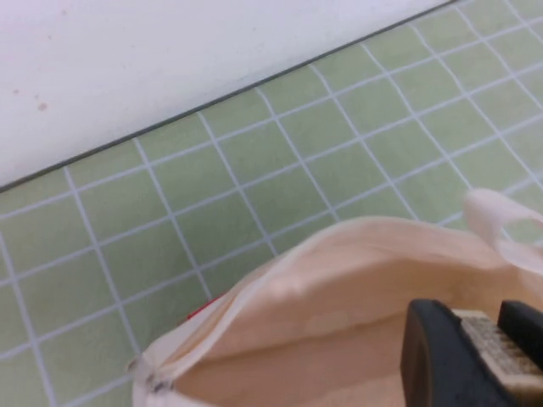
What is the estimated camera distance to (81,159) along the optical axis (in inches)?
15.66

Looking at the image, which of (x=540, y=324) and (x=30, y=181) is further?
(x=30, y=181)

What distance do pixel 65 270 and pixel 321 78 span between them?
26.1 cm

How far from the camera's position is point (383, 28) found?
0.479m

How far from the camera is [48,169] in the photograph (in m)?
0.392

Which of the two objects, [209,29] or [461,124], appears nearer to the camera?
[209,29]

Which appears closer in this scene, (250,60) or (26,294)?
(26,294)

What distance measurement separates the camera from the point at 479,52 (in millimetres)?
483

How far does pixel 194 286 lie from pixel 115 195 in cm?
9.4

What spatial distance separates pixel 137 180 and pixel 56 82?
9.0cm

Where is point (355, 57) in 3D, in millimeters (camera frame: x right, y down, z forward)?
(78, -142, 464)

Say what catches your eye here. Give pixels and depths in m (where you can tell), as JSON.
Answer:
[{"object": "eraser", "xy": [500, 343], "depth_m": 0.102}, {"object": "loop strap", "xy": [492, 216]}, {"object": "pencil case", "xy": [339, 281]}]

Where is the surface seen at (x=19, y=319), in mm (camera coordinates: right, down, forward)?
(-161, 68, 337)

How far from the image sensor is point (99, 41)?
32.3 centimetres

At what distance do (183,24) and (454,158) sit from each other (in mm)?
238

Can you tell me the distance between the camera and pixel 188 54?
37.5cm

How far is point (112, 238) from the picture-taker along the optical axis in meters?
0.369

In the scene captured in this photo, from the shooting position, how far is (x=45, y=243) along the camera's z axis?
1.186ft
